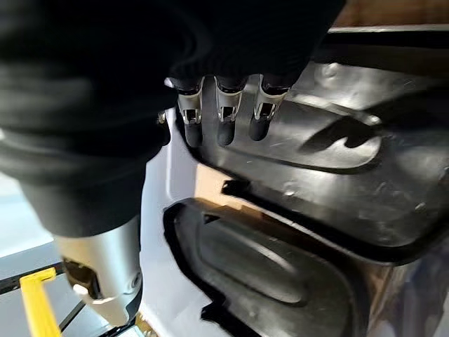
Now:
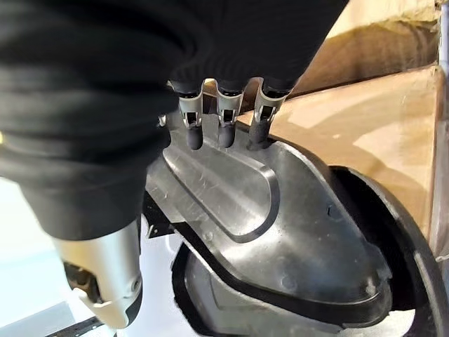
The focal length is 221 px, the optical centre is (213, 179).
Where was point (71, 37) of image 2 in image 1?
on the gripper
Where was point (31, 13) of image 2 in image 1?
on the gripper
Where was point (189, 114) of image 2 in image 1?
on the gripper
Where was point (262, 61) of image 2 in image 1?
on the gripper
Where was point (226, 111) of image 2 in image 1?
on the gripper
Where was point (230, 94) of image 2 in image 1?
on the gripper
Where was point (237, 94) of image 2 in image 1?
on the gripper
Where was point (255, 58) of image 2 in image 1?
on the gripper
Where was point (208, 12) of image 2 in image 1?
on the gripper
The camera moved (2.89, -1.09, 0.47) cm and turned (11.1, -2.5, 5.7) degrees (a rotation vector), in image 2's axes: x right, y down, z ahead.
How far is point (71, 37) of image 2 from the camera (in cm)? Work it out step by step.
In image 1: it moves with the camera, so can't triangulate
Depth by eye ~ 3.9 cm
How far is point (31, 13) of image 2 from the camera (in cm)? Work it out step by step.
In image 1: it moves with the camera, so can't triangulate
Depth by eye ~ 3.6 cm
